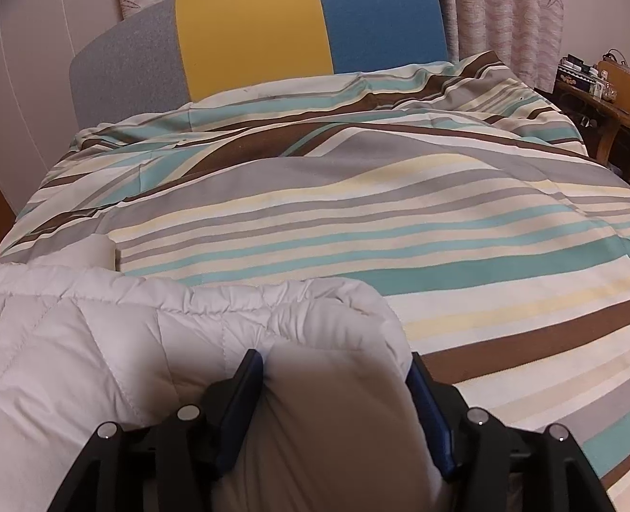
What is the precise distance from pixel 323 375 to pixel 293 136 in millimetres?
221

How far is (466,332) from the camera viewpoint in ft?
0.41

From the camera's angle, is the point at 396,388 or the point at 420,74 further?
the point at 420,74

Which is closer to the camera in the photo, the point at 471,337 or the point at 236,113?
the point at 471,337

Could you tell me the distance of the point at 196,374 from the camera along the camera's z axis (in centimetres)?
10.5

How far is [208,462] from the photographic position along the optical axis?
0.188 feet

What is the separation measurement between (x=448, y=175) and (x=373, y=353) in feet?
0.48

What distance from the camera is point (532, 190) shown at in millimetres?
167

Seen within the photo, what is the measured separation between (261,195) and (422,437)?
19.0cm

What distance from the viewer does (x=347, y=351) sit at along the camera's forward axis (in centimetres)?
9.9

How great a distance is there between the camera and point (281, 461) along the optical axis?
0.07 m

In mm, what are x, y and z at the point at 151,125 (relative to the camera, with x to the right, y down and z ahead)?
(-408, -335, 602)

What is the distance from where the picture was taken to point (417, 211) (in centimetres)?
18.5

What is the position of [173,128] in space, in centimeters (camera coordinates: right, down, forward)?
(-34.3, -31.4, 60.5)

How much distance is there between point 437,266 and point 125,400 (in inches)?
6.55

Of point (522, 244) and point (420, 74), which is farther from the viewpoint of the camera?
point (420, 74)

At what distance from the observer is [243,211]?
0.679 ft

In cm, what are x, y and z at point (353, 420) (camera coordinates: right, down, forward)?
(1.1, 4.9, 7.8)

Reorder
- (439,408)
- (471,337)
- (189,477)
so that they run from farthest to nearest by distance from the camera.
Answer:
(471,337)
(439,408)
(189,477)

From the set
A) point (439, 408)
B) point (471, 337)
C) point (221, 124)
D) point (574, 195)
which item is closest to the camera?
point (439, 408)

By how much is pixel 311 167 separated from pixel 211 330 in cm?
15.4

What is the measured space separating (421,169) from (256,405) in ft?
0.58

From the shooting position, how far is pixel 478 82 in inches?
21.12
